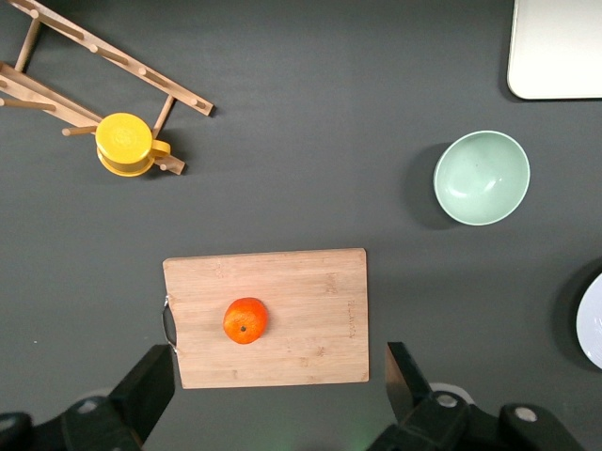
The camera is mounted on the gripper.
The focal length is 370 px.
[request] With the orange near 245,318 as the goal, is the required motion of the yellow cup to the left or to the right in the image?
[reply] right
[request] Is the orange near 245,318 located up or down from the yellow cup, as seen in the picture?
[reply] down
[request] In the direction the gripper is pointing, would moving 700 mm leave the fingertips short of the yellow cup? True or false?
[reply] false
